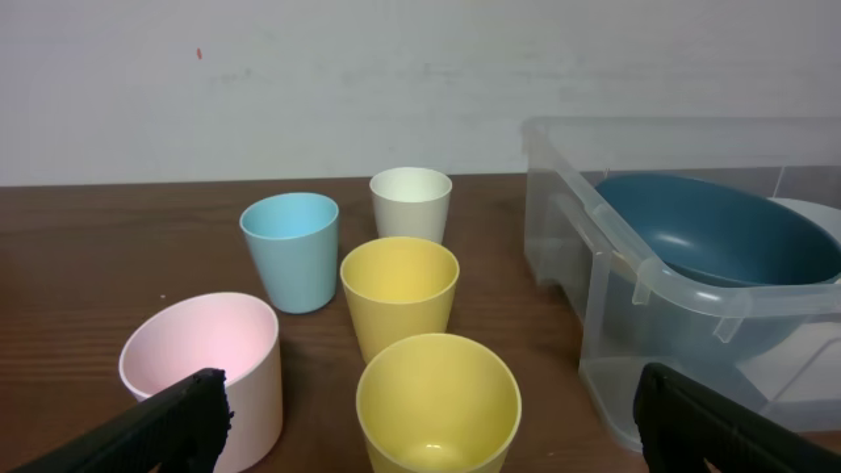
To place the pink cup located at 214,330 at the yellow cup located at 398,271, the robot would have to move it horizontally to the right in the image.
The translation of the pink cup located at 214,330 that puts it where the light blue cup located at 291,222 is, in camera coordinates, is 0.014 m to the right, 0.069 m up and 0.106 m forward.
